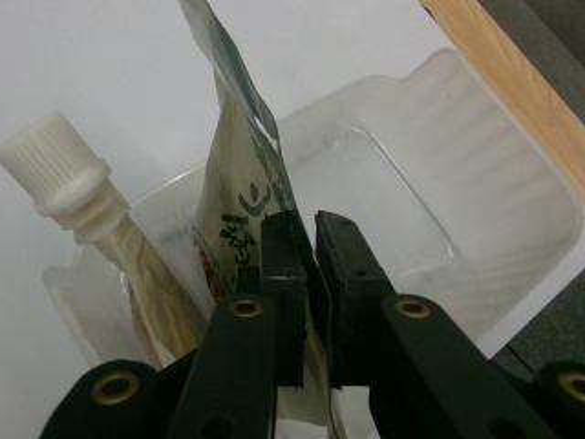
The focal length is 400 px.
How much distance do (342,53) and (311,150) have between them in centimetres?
9.4

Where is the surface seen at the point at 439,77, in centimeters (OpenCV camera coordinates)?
(8.6, -8.3, 23.7)

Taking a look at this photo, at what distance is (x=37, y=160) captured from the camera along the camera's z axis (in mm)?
77

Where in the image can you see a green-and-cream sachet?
(244,196)

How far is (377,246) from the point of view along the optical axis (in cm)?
27.7

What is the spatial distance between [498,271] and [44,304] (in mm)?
273

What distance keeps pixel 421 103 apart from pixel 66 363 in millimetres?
259

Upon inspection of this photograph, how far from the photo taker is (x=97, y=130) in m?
0.25

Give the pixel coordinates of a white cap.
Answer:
(52, 160)

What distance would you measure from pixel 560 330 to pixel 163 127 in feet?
3.76

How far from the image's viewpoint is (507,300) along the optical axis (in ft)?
0.73

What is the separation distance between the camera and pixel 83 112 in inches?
10.00

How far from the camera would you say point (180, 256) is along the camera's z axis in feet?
0.79

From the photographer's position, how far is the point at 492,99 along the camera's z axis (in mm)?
225

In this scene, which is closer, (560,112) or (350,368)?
(350,368)

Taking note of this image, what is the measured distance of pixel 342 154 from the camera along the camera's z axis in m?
0.29

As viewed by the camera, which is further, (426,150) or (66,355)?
(426,150)

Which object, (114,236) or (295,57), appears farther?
(295,57)

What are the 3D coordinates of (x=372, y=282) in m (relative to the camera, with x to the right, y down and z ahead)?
(0.015, 0.012, 0.078)
